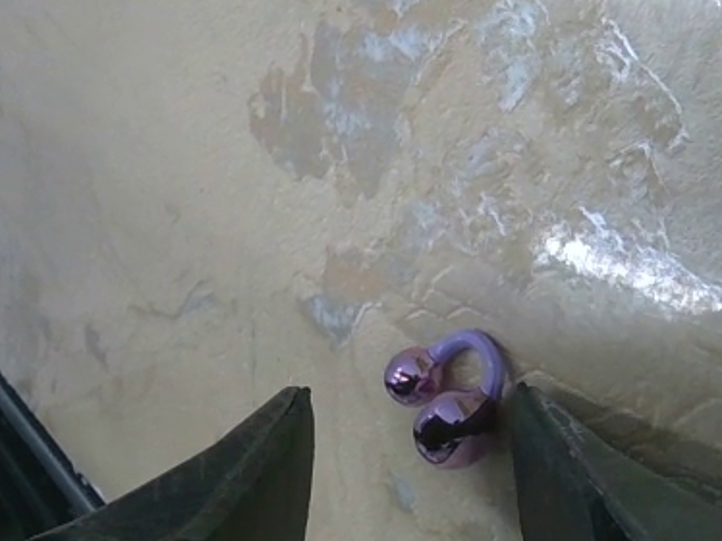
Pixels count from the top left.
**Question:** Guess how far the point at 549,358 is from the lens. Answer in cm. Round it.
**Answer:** 14cm

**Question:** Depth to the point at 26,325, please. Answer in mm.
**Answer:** 384mm

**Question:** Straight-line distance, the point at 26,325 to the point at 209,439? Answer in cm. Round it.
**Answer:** 18cm

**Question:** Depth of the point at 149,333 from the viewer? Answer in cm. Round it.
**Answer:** 28cm

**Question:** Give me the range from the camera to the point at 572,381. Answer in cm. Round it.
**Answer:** 14cm

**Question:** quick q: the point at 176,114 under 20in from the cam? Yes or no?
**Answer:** Yes

